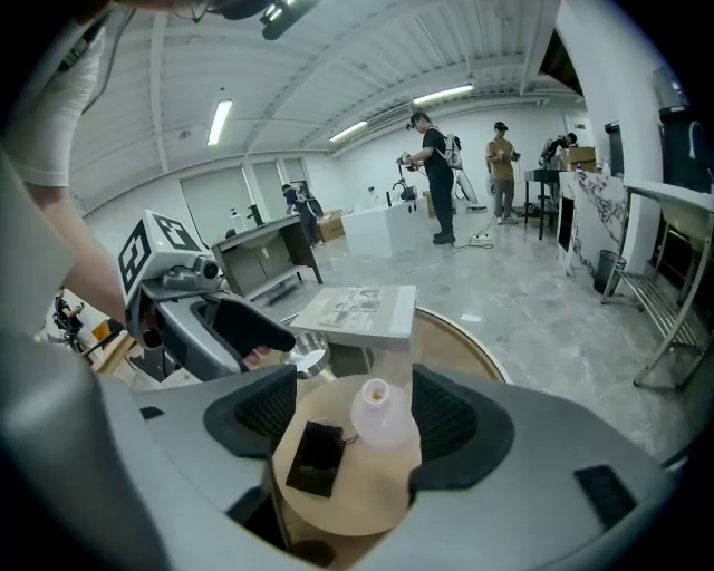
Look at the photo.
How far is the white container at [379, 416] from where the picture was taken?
15 cm
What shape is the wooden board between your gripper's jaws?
The wooden board is round.
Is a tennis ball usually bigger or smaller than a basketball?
A tennis ball is much smaller than a basketball.
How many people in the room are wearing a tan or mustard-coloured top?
Just one.
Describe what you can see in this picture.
Gripper jaws are held over a round wooden board with a pale bottle-like object and a flat black item on it, in a large white room where several people are standing and working.
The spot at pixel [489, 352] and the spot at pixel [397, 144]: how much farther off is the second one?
372 cm
